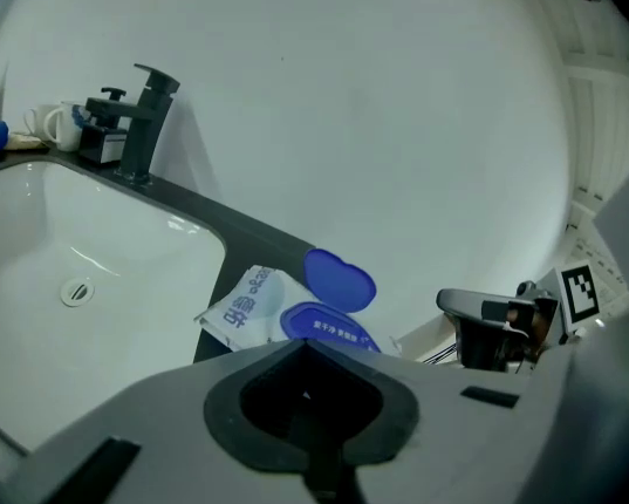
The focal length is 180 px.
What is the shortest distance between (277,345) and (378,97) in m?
0.454

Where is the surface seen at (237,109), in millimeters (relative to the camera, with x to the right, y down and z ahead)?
(-141, -272, 264)

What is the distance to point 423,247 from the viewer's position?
509 mm

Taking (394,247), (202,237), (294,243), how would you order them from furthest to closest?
(394,247) → (294,243) → (202,237)

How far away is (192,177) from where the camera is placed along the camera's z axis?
0.307 m

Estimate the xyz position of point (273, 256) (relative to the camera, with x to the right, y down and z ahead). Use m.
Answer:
(-0.073, 0.007, 0.309)

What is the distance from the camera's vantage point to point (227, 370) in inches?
2.51

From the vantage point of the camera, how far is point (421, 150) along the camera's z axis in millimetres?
363

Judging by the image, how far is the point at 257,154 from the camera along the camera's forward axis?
0.315 m

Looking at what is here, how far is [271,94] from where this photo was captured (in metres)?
0.262

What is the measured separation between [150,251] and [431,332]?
42.65 inches

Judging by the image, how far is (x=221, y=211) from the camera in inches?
12.89

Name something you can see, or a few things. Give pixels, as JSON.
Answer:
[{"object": "raised lid", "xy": [340, 279]}, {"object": "pack", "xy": [253, 307]}]

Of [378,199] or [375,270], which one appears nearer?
[378,199]

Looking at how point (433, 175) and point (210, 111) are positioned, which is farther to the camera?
point (433, 175)

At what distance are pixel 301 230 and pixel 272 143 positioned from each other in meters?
0.199

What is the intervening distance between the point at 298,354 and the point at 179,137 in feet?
1.386

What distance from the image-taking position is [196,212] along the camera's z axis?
280mm
